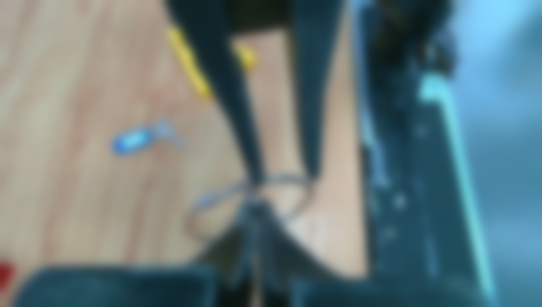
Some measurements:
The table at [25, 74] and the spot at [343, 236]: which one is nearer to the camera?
It's the spot at [343, 236].
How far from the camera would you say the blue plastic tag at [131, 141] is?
The blue plastic tag at [131, 141] sits about 40.9 centimeters away.
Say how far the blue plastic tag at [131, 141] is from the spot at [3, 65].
24.0 centimeters or so.
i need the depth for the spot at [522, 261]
37.8 centimeters, roughly.
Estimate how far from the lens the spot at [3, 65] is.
Roughly 45.7 centimeters.
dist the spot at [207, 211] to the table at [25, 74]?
Roughly 33.5 centimeters in a straight line.
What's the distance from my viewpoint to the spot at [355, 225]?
Looks like 38.6 centimeters.
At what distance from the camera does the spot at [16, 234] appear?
Approximately 35.7 centimeters.
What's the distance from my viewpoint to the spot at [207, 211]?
38.3 centimeters.
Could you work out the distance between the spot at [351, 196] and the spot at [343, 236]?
5.2 centimeters
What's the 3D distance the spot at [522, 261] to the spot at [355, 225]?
~19.6 centimeters
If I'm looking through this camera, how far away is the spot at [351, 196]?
Maybe 40.2 centimeters.
